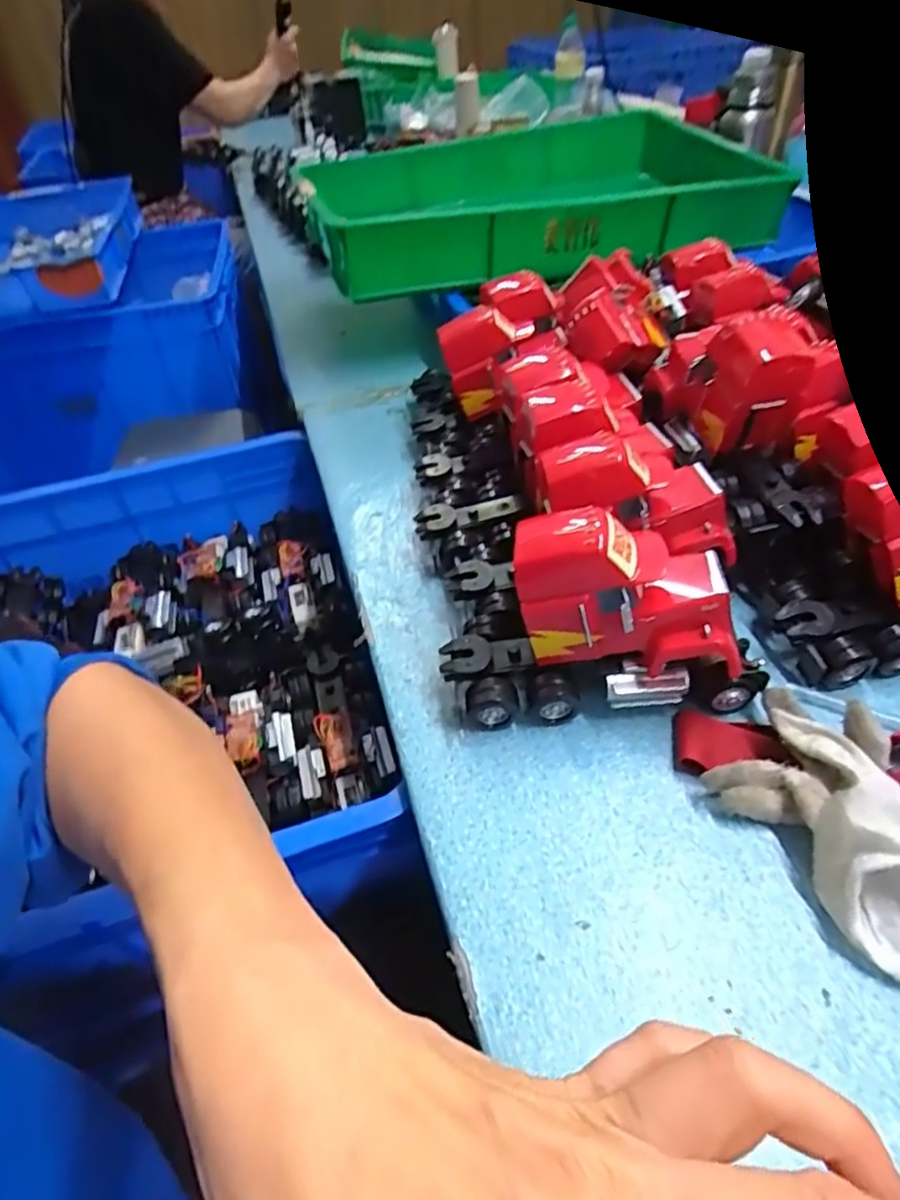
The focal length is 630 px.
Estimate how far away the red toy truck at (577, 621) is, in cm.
38.0
